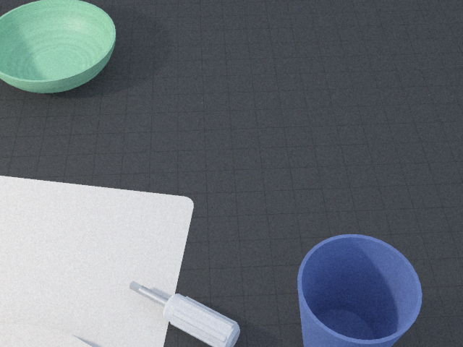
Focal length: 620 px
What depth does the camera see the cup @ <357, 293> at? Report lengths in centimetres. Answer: Depth: 52.8 cm.
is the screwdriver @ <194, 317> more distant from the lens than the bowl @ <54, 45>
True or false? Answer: False.
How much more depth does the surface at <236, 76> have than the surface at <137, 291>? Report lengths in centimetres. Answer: by 20.0 cm
